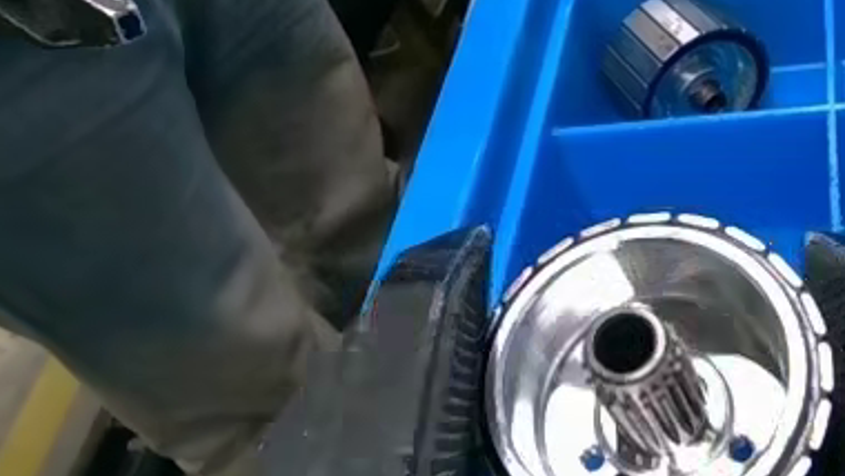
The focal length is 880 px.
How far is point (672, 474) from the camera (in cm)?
8.1
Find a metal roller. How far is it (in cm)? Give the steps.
Location: (661, 361)
Opposite edges: (485, 398), (829, 417)
Size in the image = sqrt((829 - 485)^2 + (417 - 398)^2) = 345 px
Physical size ≈ 3.2 cm
Depth = focal length * physical size / size in the image = 880 * 3.2 / 345 = 8.2 cm
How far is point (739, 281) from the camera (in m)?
0.088
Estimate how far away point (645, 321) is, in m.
0.082
